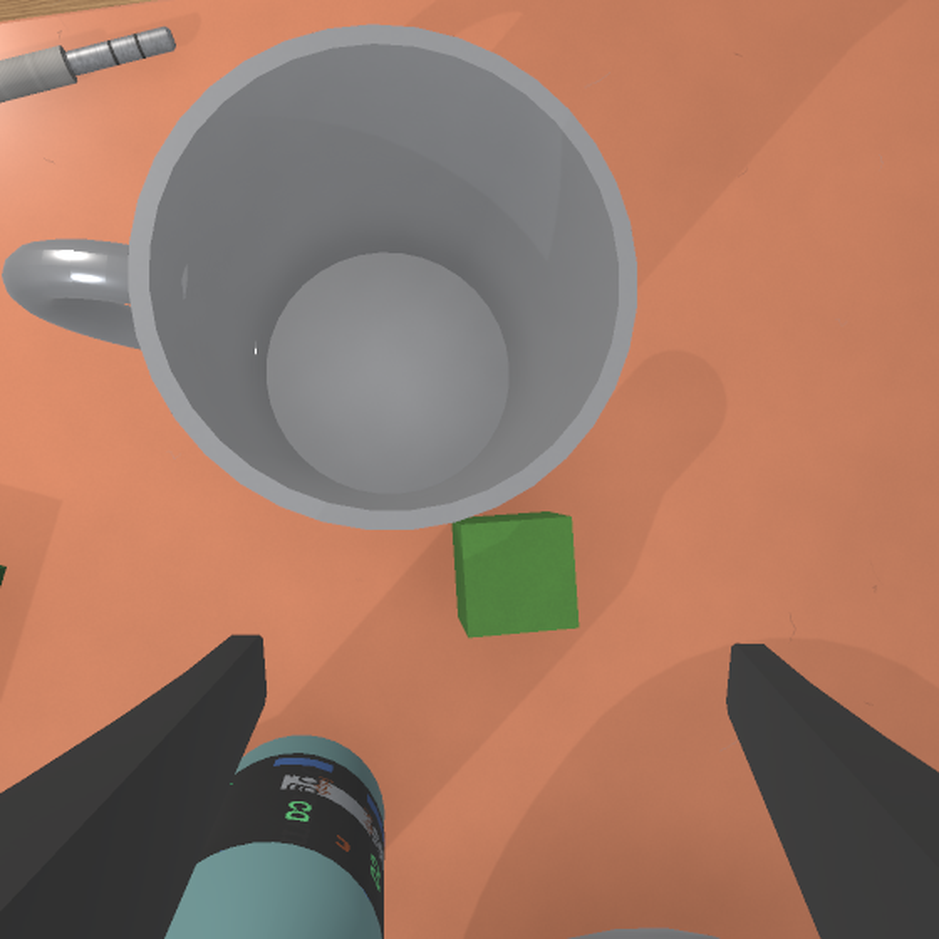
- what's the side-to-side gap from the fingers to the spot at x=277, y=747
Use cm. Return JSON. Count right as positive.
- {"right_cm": -6.2}
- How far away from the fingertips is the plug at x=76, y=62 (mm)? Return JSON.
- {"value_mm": 207}
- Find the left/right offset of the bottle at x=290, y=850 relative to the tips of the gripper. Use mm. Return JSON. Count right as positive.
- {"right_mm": -42}
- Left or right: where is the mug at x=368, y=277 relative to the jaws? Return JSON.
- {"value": "left"}
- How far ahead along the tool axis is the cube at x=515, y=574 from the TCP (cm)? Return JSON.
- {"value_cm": 8.2}
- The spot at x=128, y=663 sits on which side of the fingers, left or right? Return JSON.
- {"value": "left"}
